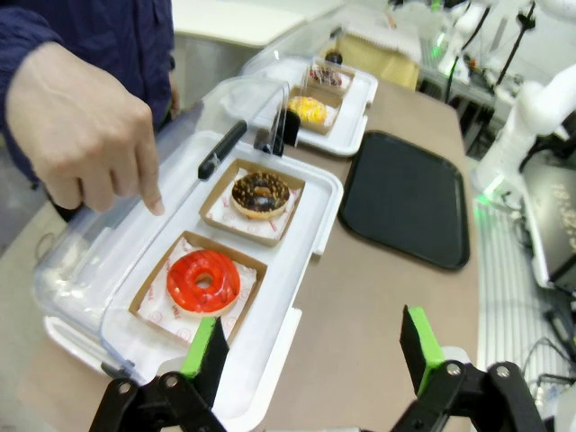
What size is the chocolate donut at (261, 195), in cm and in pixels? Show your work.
True size ≈ 9.0 cm
Edges: (232, 195), (289, 195)
Size in the image = 289 − 232 = 57 px
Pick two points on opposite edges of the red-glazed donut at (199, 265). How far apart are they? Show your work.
True size ≈ 9.3 cm
Edges: (166, 283), (239, 283)
Size in the image = 239 − 166 = 73 px
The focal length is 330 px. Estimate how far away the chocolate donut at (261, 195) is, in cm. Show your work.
Depth = focal length × true size / size in the image = 330 × 9.0 / 57 = 52.1 cm
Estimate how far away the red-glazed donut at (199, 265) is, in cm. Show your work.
Depth = focal length × true size / size in the image = 330 × 9.3 / 73 = 42.0 cm
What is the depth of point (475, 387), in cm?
8.4
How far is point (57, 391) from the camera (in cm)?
29.0
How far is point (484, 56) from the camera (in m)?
2.00
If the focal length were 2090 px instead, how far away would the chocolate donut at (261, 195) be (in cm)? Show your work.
Depth = focal length × true size / size in the image = 2090 × 9.0 / 57 = 330.0 cm
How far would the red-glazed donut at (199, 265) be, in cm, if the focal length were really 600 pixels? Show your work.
Depth = focal length × true size / size in the image = 600 × 9.3 / 73 = 76.4 cm
